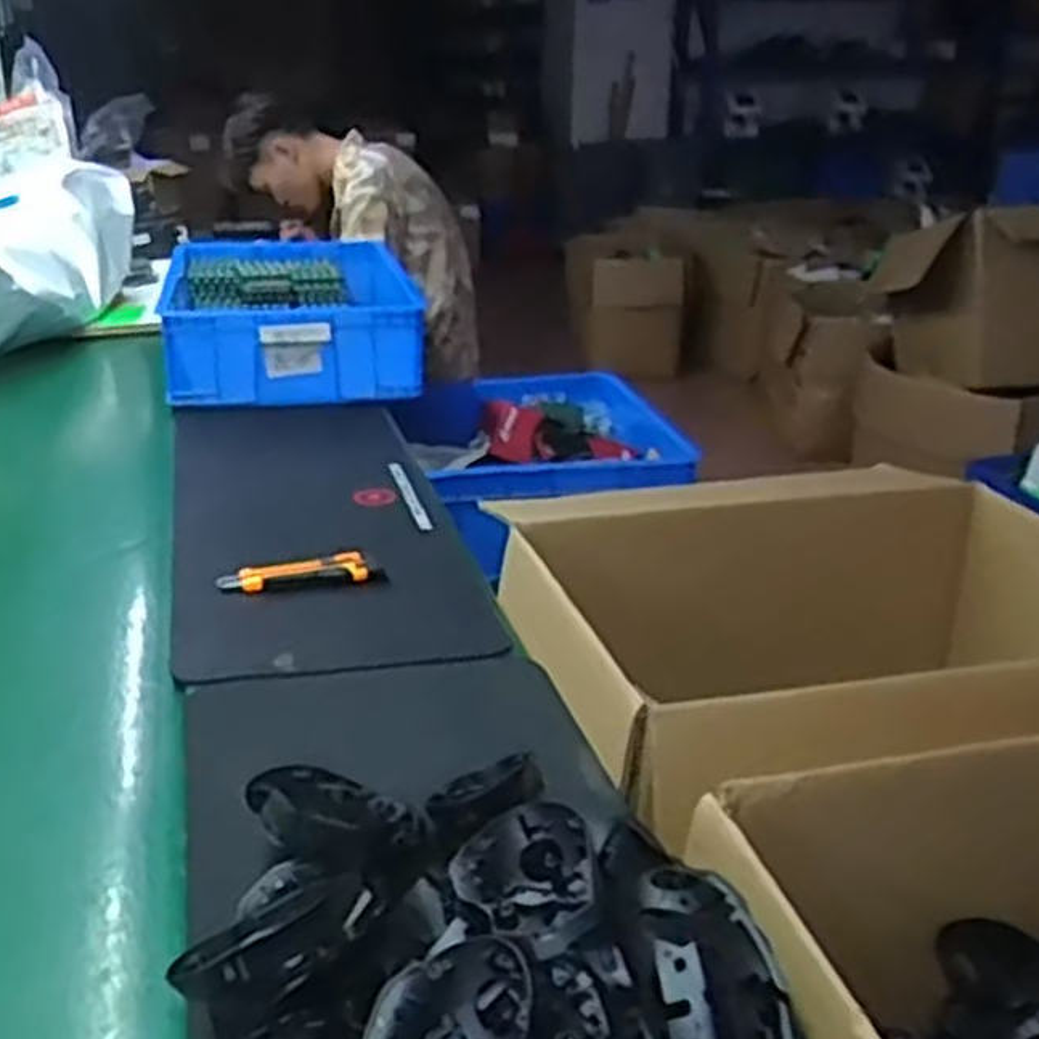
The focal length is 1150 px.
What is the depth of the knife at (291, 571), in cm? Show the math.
Edge pixels: (215, 581), (377, 567)
Real size across the view ≈ 15.9 cm
Apparent size = √((377 - 215)² + (581 - 567)²) = 163 px
Depth = focal length × real size / apparent size = 1150 × 15.9 / 163 = 112.2 cm
